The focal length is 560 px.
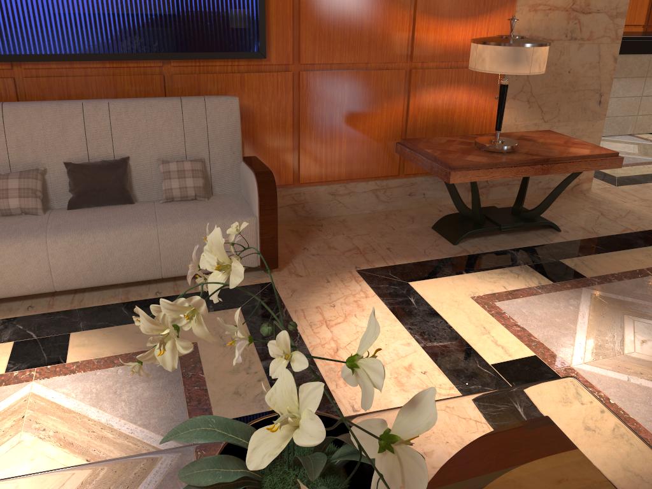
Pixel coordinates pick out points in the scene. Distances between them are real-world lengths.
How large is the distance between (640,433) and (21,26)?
3.46 metres

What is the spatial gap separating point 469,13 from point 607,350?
2.40 m

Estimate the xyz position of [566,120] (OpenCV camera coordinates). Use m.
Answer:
(1.92, -0.81, 4.50)

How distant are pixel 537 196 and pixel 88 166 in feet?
11.2

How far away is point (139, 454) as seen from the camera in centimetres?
132

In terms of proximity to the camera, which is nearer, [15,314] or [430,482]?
[430,482]

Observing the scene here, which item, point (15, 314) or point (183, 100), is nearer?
point (15, 314)

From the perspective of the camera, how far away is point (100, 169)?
3069mm

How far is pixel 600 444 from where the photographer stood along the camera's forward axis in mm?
1378

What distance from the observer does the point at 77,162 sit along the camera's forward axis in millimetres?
3086

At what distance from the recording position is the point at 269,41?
3491mm

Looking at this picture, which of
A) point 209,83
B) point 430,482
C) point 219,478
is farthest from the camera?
point 209,83

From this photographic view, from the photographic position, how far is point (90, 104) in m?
3.07

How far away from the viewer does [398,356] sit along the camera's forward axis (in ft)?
8.29

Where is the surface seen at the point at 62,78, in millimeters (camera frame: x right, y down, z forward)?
(-1491, -812, 3196)

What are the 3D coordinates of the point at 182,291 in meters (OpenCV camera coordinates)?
(-0.77, 0.37, 3.04)

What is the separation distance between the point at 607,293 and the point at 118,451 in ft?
8.49

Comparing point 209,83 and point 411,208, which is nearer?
point 209,83

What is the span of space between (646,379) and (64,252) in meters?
2.75

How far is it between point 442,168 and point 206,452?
235cm

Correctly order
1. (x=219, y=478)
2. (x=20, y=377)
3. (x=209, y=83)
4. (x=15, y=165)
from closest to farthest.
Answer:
1. (x=219, y=478)
2. (x=20, y=377)
3. (x=15, y=165)
4. (x=209, y=83)

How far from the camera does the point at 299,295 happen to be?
9.94ft

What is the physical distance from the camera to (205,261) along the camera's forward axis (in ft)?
3.41
